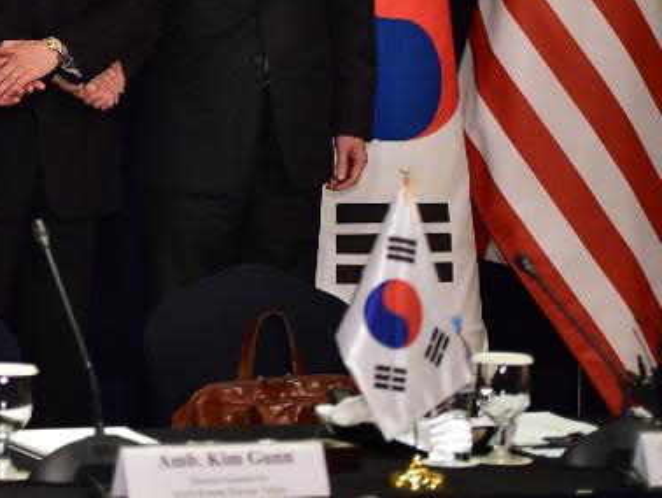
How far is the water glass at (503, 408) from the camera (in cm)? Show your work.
Edge pixels: (503, 351), (503, 465)
Actual size ≈ 17.0 cm
Apparent size = 465 - 351 = 114 px
Focal length ≈ 4310 px
Distance = focal length × actual size / apparent size = 4310 × 17.0 / 114 = 642.7 cm
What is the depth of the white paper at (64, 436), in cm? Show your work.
Edge pixels: (9, 446), (154, 438)
Actual size ≈ 21.6 cm
Apparent size = √((154 - 9)² + (446 - 438)²) = 145 px
Distance = focal length × actual size / apparent size = 4310 × 21.6 / 145 = 642.0 cm
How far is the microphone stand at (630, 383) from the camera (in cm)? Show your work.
Edge pixels: (524, 254), (576, 465)
Actual size ≈ 31.6 cm
Apparent size = √((576 - 524)² + (465 - 254)²) = 217 px
Distance = focal length × actual size / apparent size = 4310 × 31.6 / 217 = 627.6 cm
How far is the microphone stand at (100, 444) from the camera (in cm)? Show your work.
Edge pixels: (45, 222), (43, 483)
Actual size ≈ 36.3 cm
Apparent size = √((45 - 43)² + (483 - 222)²) = 261 px
Distance = focal length × actual size / apparent size = 4310 × 36.3 / 261 = 599.4 cm
